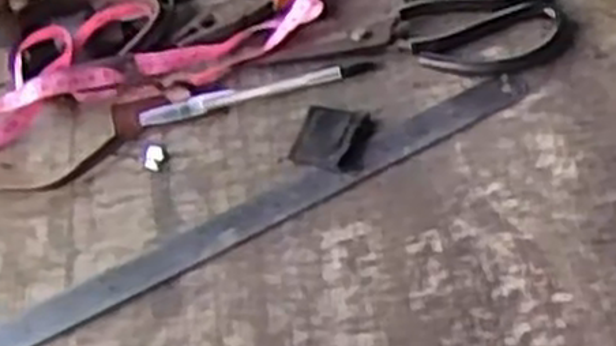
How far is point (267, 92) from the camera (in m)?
0.67
